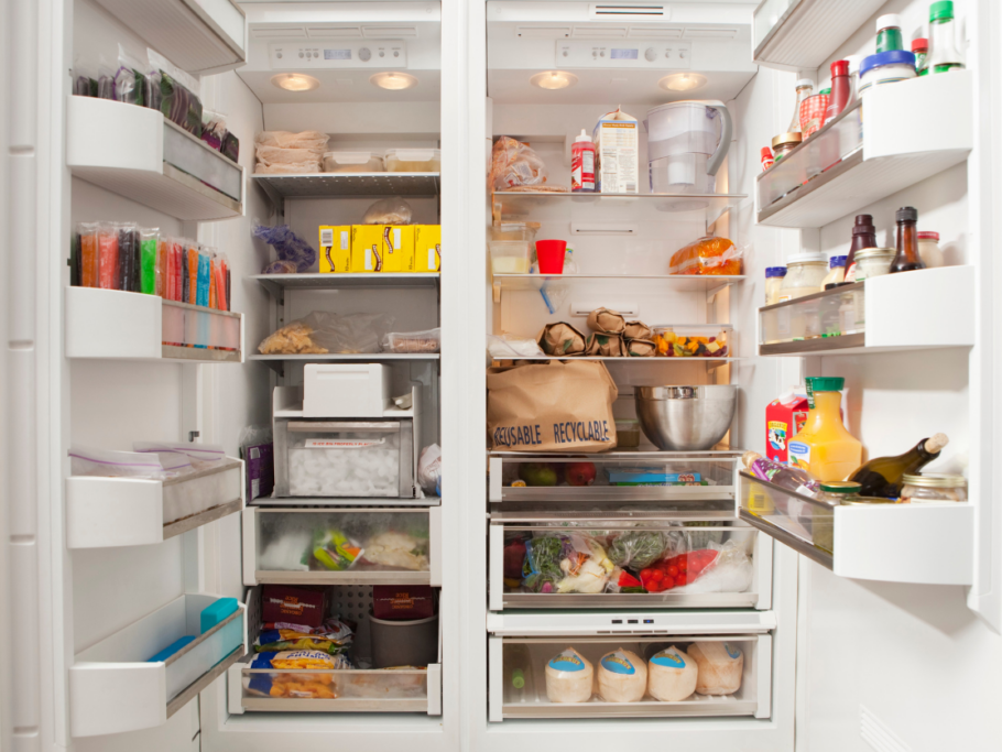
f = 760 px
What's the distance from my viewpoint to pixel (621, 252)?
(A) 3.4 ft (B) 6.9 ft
(B)
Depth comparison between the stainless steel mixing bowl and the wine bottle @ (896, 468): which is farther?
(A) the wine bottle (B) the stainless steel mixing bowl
(B)
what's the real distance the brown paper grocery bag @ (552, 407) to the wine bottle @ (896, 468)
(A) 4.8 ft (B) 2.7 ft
(B)
